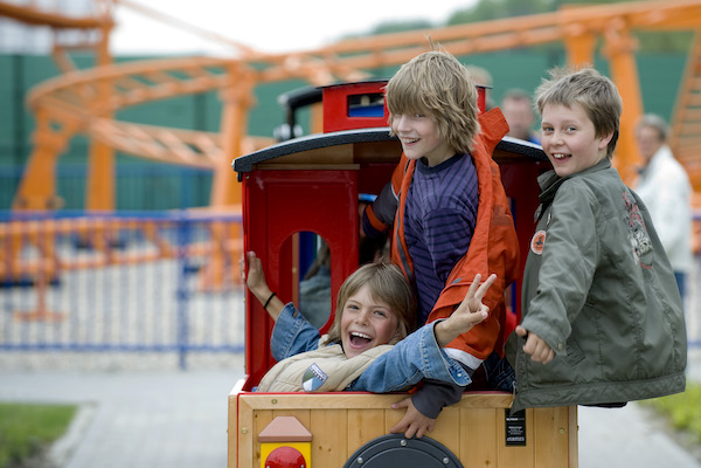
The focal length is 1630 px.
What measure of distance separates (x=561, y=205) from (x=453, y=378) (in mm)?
527

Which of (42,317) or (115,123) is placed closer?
(42,317)

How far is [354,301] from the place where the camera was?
5066 millimetres

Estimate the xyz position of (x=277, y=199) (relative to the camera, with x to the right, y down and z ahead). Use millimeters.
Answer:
(-264, -125, 5887)

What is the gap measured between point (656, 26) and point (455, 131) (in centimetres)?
1864

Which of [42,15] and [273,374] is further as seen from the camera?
[42,15]

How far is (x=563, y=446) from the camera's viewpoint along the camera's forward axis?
14.9ft

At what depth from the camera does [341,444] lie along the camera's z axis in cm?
452

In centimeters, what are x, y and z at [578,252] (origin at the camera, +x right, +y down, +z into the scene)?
(56, 4, 398)

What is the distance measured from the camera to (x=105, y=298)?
2025 centimetres

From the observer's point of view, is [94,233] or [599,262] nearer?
[599,262]

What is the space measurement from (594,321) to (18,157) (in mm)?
35432

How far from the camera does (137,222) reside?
16.7 meters

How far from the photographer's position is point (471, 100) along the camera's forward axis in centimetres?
455

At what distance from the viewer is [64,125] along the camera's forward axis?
103 feet

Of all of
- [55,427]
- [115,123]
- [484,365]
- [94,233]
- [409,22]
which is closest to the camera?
[484,365]

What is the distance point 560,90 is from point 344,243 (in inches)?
68.3

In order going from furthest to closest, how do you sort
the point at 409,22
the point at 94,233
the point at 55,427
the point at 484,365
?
the point at 409,22 → the point at 94,233 → the point at 55,427 → the point at 484,365

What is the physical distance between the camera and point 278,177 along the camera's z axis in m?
5.88

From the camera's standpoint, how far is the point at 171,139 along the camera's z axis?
34.6 m

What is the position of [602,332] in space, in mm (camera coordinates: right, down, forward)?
(644, 252, 4164)

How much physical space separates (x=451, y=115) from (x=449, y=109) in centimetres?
2

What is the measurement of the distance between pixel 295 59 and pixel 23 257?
594 centimetres
